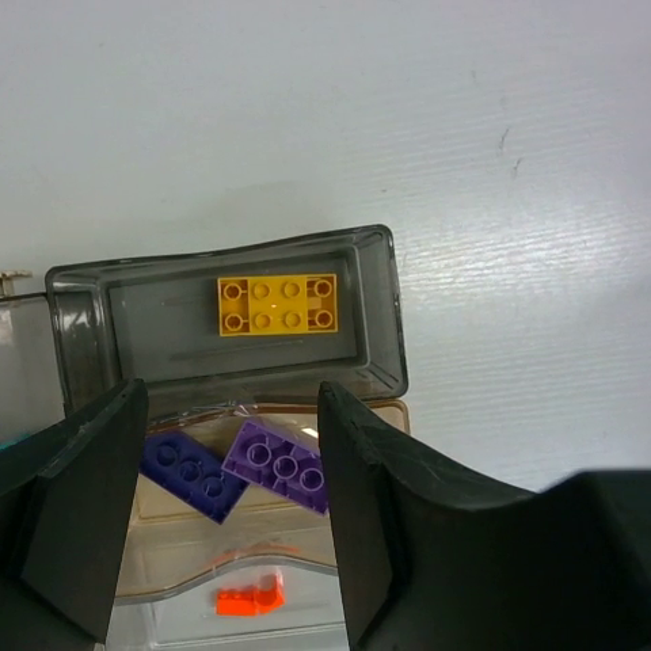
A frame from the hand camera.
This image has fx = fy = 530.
Query: Is the purple brick @ [263, 457] less than 7.7 inches from the gripper's fingertips? Answer yes or no.
Result: yes
